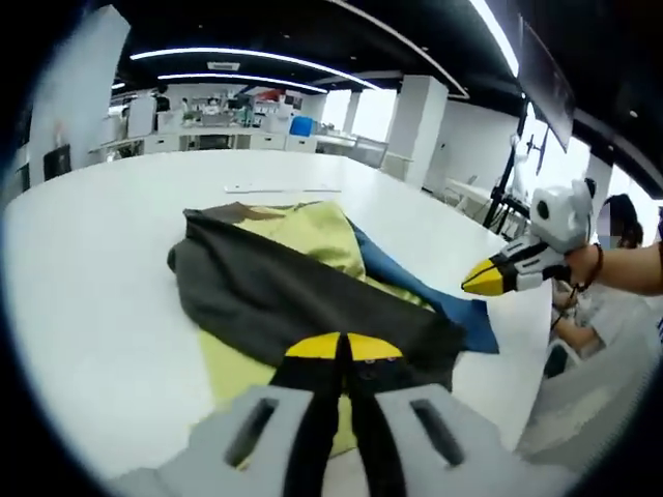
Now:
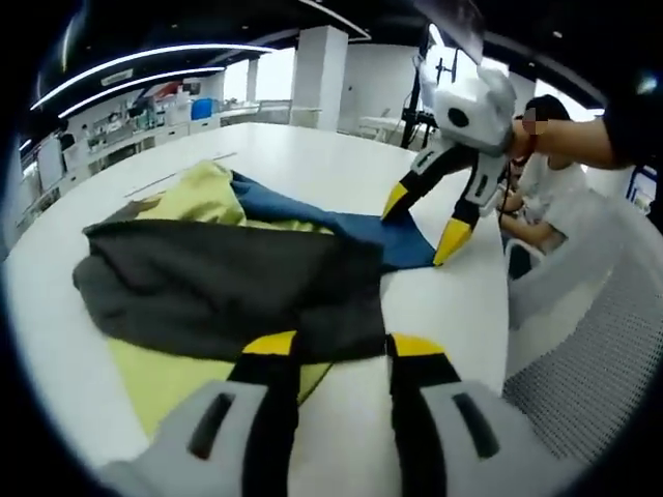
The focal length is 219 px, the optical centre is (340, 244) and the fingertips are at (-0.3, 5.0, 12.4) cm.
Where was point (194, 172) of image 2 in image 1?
[318, 210]
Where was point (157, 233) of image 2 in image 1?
[282, 259]
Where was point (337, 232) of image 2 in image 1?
[438, 311]
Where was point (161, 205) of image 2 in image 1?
[281, 229]
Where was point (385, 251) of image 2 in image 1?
[467, 335]
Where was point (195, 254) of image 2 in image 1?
[318, 293]
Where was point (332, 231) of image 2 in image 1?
[434, 309]
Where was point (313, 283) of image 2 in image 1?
[414, 348]
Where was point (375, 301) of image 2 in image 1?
[448, 371]
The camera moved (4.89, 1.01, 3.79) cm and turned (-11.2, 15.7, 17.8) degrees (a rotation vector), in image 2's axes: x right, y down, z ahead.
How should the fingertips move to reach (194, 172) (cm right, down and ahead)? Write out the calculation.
In image 1: (318, 210)
Lens distortion: too large to triangulate
Depth by eye ≈ 19.2 cm
Right of the camera ≈ -16.2 cm
Down from the camera ≈ -8.0 cm
From the fingertips = (right, down, depth) − fingertips = (-16.2, -8.0, 19.2) − (-0.3, 5.0, 12.4) = (-15.9, -13.0, 6.8) cm
Between the fingers? no
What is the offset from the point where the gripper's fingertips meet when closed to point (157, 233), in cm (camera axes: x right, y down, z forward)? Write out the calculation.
In image 1: (282, 259)
Lens distortion: too large to triangulate
Depth by eye ≈ 13.4 cm
Right of the camera ≈ -15.2 cm
Down from the camera ≈ -0.9 cm
From the fingertips = (right, down, depth) − fingertips = (-15.2, -0.9, 13.4) − (-0.3, 5.0, 12.4) = (-14.9, -5.9, 1.0) cm
Between the fingers? no
